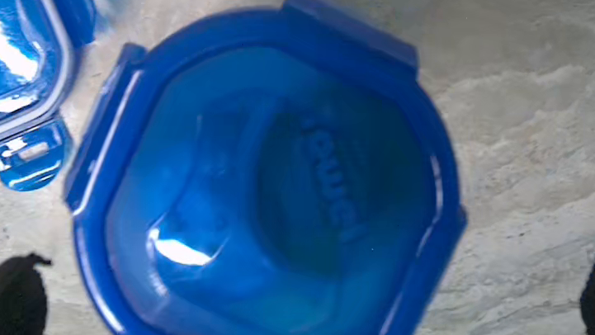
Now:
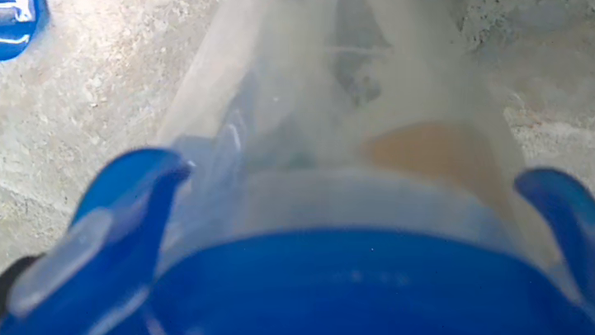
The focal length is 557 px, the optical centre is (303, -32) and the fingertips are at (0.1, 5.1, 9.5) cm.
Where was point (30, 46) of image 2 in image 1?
[62, 167]
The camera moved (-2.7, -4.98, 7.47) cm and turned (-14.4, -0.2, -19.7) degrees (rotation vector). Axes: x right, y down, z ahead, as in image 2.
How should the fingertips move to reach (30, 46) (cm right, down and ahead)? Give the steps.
Same point in image 1: (62, 167)
Lens distortion: small, but non-square pixels can throw off triangulation
Estimated depth ≈ 20.9 cm
Right of the camera ≈ -10.3 cm
Down from the camera ≈ 2.7 cm
From the fingertips = (right, down, depth) − fingertips = (-10.3, 2.7, 20.9) − (0.1, 5.1, 9.5) = (-10.4, -2.4, 11.4) cm
Is that point where the fingertips would close? no
